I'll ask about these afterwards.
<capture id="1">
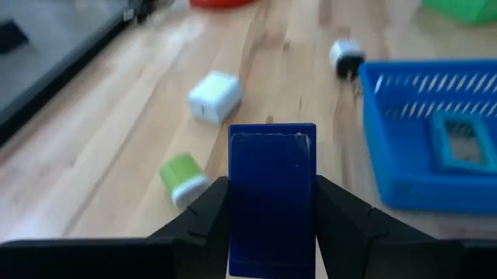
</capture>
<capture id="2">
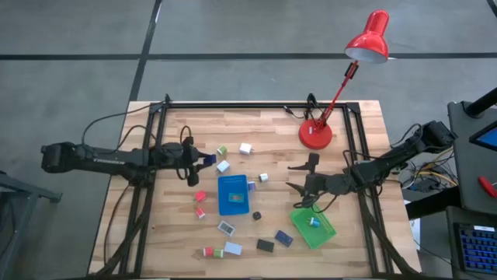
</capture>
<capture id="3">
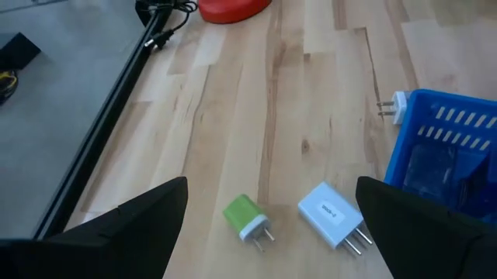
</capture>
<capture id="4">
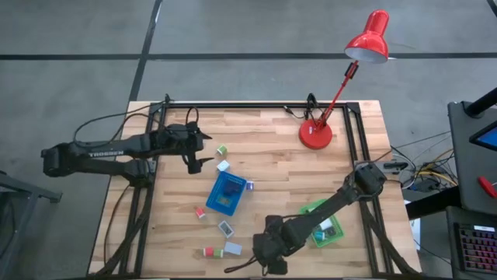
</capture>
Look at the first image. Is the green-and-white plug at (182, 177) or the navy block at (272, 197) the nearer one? the navy block
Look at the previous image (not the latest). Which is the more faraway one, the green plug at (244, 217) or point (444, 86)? point (444, 86)
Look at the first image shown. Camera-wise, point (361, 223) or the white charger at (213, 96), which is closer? point (361, 223)
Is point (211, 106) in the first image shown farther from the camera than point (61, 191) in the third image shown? no
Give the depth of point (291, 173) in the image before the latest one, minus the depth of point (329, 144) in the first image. 0.044 meters
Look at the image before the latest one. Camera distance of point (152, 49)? 0.453 meters
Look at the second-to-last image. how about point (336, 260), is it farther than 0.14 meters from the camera yes
